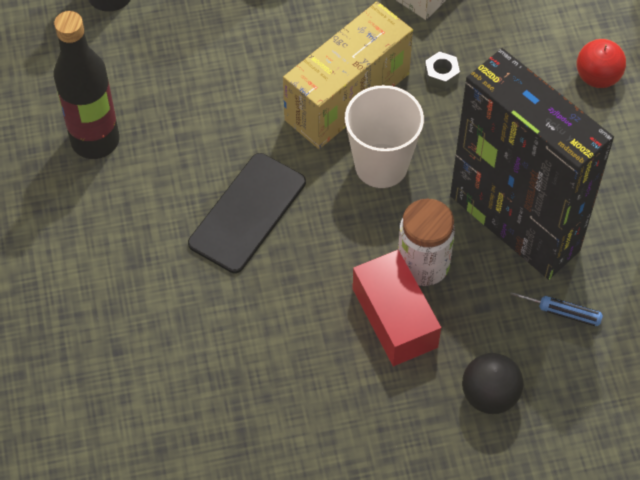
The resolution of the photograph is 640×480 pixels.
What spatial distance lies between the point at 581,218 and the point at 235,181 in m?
0.414

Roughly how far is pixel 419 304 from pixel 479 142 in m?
0.191

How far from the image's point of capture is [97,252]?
1834mm

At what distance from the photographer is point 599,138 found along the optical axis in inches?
63.77

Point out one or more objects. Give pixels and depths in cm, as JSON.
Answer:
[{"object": "nut", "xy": [442, 63], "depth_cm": 195.5}, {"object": "box", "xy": [346, 72], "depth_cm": 184.7}]

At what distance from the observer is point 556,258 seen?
1776mm

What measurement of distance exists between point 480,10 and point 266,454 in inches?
25.97

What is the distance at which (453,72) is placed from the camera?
1.935 metres

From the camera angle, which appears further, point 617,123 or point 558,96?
point 617,123

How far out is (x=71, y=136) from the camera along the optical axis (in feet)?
6.143

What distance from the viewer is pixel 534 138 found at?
1.632m

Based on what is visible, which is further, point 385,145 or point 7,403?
point 385,145

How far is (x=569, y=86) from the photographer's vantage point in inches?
76.75

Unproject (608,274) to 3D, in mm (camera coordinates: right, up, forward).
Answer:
(334, -40, 1819)

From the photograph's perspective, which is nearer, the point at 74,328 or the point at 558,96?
the point at 558,96

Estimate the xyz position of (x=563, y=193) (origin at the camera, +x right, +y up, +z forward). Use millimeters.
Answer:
(257, 49, 1660)

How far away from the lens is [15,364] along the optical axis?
176.4 cm

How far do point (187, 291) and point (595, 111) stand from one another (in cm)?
55.1
